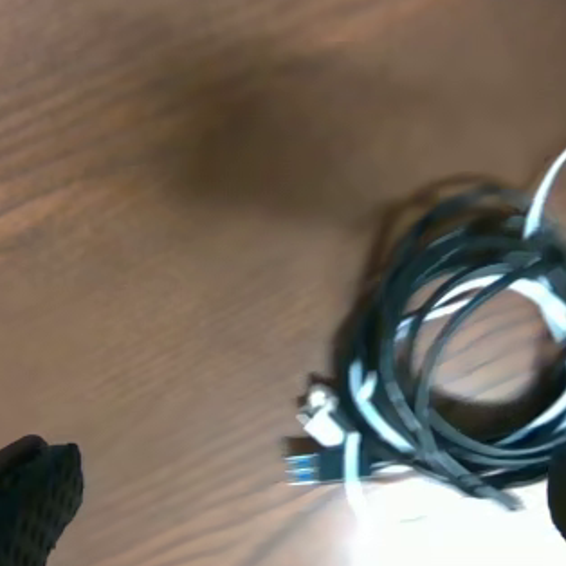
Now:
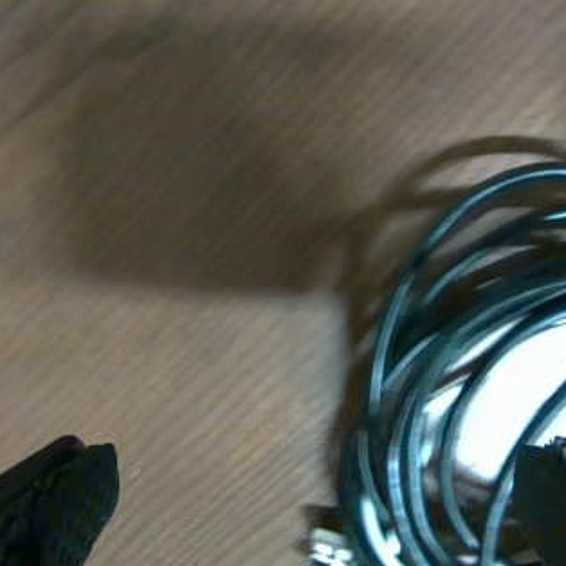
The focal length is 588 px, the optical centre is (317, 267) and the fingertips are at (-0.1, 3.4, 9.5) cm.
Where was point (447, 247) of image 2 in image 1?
[438, 228]
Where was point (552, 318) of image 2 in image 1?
[488, 267]
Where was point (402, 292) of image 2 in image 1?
[404, 251]
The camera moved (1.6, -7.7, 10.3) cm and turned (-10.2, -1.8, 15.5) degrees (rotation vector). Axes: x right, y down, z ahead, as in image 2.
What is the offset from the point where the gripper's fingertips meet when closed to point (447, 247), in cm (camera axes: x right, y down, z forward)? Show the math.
Same point in image 1: (438, 228)
Lens distortion: small
Without the rotation = (438, 228) rotated by (10.2, 1.8, -15.5) degrees = (432, 86)
Disparity in y = 86 - 247 = -161 px
Pixels from centre = 86 - 267 = -181 px
Depth = (focal length * move down - pixels from centre * move ahead) / disparity = (588 * (-7.7) - (-181) * 10.3) / (-161) = (-4527.6 - (-1864.3)) / (-161) = -2663.3 / (-161) = 16.5 cm
Right of the camera = (x - centre x) * depth / focal length = (447 - 317) * 16.5 / 588 = 3.6 cm
Down from the camera = (y - centre y) * depth / focal length = (247 - 267) * 16.5 / 588 = -0.6 cm
From the fingertips = (right, down, depth) - fingertips = (3.6, -0.6, 16.5) - (-0.1, 3.4, 9.5) = (3.7, -4.0, 7.0) cm
Between the fingers? no
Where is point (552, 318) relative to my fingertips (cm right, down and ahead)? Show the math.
Same point in image 1: (488, 267)
Lens distortion: small
Without the rotation = (488, 267) rotated by (10.2, 1.8, -15.5) degrees = (491, 112)
Disparity in y = 112 - 318 = -206 px
Pixels from centre = 112 - 267 = -155 px
Depth = (focal length * move down - pixels from centre * move ahead) / disparity = (588 * (-7.7) - (-155) * 10.3) / (-206) = (-4527.6 - (-1596.5)) / (-206) = -2931.1 / (-206) = 14.2 cm
Right of the camera = (x - centre x) * depth / focal length = (552 - 317) * 14.2 / 588 = 5.7 cm
Down from the camera = (y - centre y) * depth / focal length = (318 - 267) * 14.2 / 588 = 1.2 cm
From the fingertips = (right, down, depth) - fingertips = (5.7, 1.2, 14.2) - (-0.1, 3.4, 9.5) = (5.8, -2.2, 4.7) cm
Between the fingers? no
